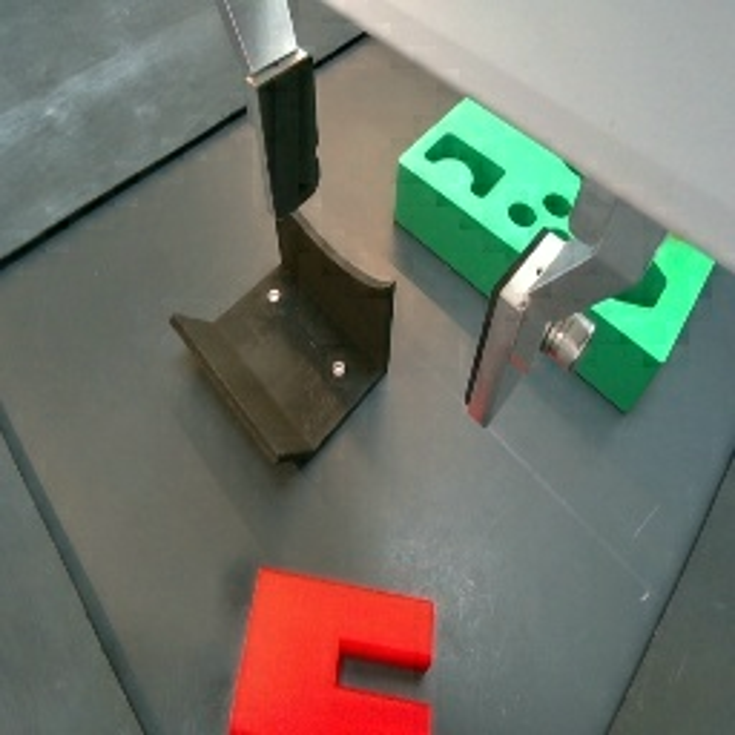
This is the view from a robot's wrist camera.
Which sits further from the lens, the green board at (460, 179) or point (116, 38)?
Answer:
point (116, 38)
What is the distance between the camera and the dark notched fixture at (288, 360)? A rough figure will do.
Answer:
approximately 340 mm
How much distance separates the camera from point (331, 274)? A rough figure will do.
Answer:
approximately 326 mm
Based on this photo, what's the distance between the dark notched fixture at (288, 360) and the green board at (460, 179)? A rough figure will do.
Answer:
approximately 179 mm
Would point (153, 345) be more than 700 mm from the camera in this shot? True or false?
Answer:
false
